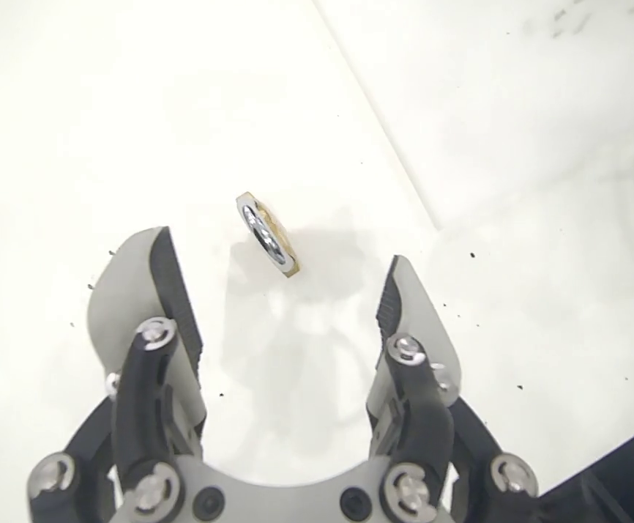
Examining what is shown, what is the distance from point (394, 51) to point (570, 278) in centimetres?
16.1

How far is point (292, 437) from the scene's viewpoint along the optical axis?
20.3 cm

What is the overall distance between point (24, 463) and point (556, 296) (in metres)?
0.337

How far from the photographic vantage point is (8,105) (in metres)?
0.177

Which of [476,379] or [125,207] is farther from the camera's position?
[476,379]

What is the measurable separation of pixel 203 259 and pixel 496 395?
187mm

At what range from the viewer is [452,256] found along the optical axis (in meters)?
0.199

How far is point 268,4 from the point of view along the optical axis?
182 mm

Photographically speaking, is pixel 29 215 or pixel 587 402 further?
pixel 587 402

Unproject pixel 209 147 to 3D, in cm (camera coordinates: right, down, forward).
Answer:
(-5.8, -6.2, 18.6)

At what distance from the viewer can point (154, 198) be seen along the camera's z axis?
18.6 centimetres

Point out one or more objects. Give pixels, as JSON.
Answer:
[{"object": "small brass padlock", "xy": [270, 233]}]

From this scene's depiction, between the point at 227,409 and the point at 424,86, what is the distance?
0.692ft

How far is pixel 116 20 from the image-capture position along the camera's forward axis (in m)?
0.177

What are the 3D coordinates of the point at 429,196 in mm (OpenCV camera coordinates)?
(61, -35, 195)

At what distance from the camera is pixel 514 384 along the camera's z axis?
8.18 inches

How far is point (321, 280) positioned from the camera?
195mm
